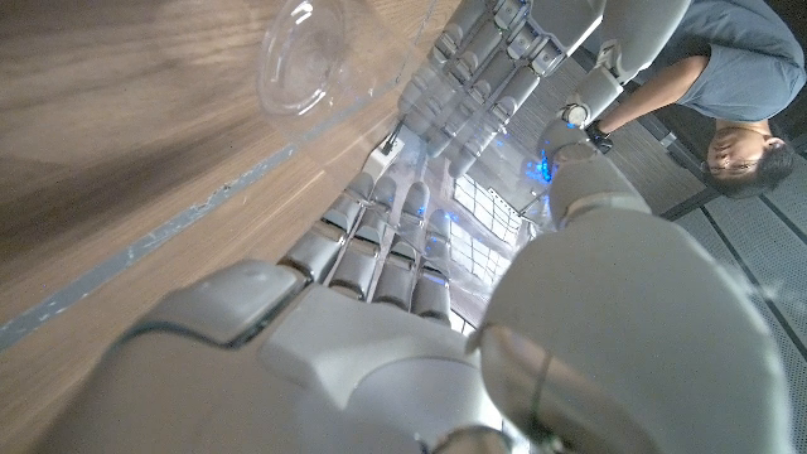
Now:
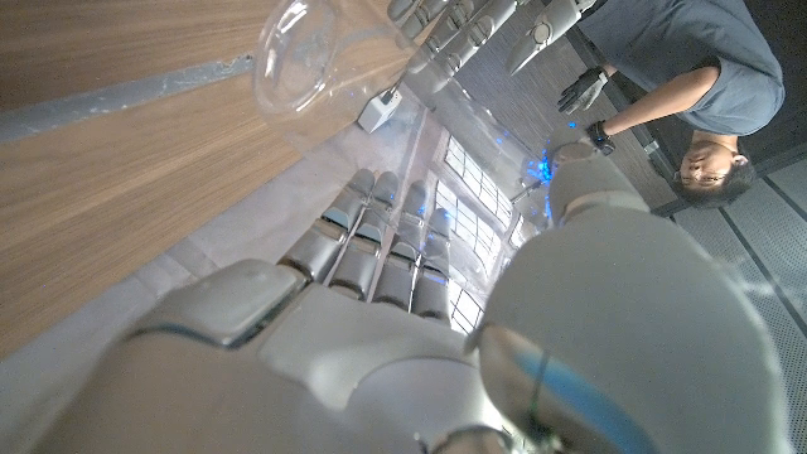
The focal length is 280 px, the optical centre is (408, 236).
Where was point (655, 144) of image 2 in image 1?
[671, 136]
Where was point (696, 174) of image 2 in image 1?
[724, 163]
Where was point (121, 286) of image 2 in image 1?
hidden
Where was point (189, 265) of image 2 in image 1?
hidden
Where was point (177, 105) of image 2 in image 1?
[149, 261]
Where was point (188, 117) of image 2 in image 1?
[166, 264]
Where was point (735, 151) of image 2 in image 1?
[768, 134]
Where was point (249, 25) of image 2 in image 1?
[220, 162]
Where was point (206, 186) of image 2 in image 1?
hidden
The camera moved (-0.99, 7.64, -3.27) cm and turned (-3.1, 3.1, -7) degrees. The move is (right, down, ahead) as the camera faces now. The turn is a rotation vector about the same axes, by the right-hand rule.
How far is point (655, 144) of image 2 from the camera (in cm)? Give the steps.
In image 1: (671, 136)
Lens distortion: small
With the camera's turn undone = (671, 136) rotated by (3.1, -3.1, 7) degrees = (659, 155)
Disparity in y = 155 - 144 = 11 px
Pixels from centre = 155 - 236 = -81 px
Depth = (focal length × move down - pixels from centre × move ahead) / disparity = (280 × 7.64 - (-81) × (-3.27)) / 11 = (2139.2 - 264.87) / 11 = 1874.33 / 11 = 170.4 cm
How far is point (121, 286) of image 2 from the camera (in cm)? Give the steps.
In image 1: hidden, so can't triangulate
Estimated depth ≈ 33.2 cm
